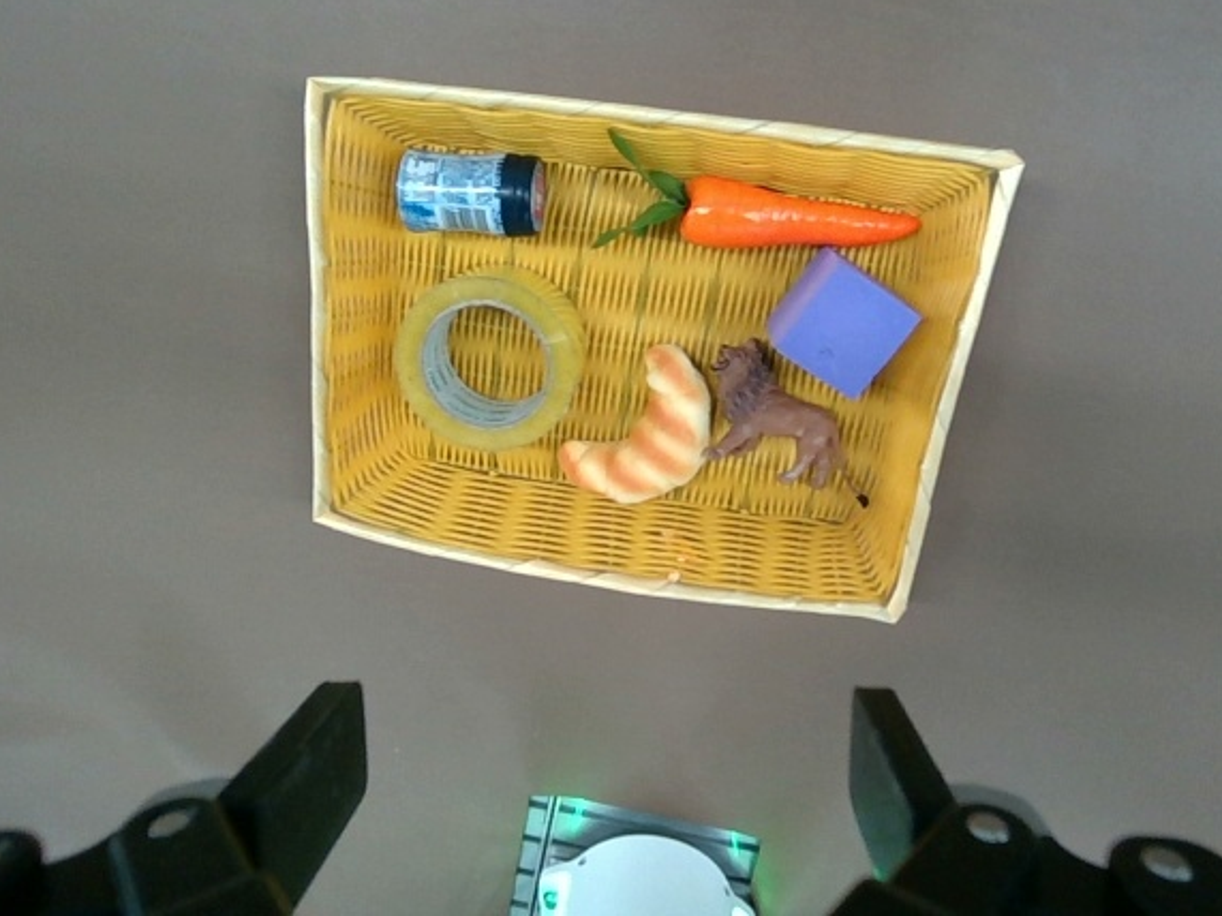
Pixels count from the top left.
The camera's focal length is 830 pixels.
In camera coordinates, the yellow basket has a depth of 56.0 centimeters.
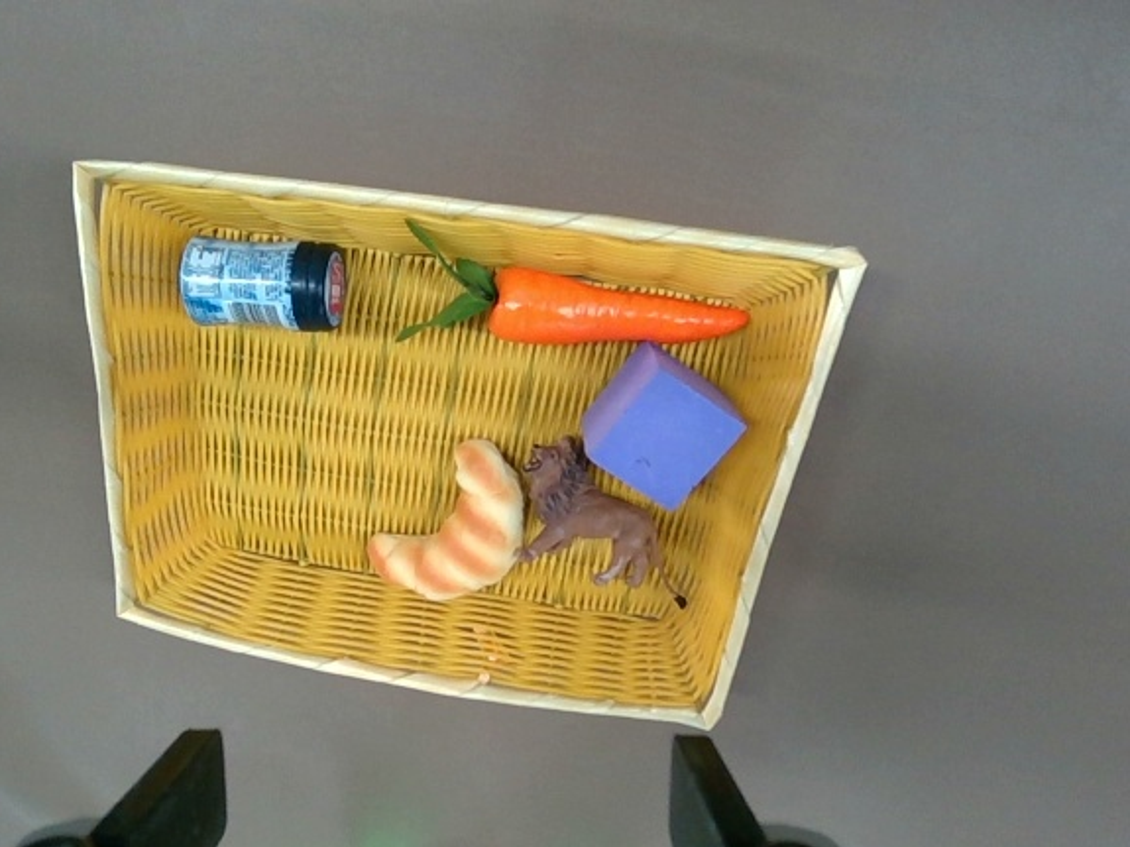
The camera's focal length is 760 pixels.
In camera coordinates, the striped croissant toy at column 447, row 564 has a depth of 47.5 centimeters.
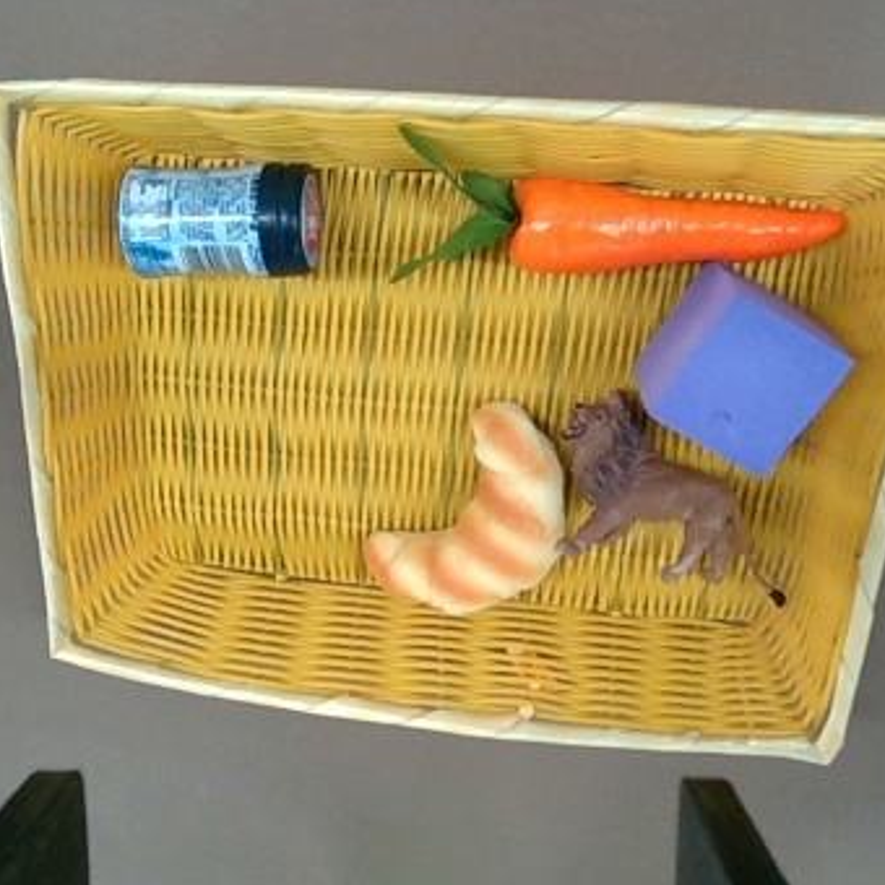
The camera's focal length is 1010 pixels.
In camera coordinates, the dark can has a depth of 41.6 centimeters.
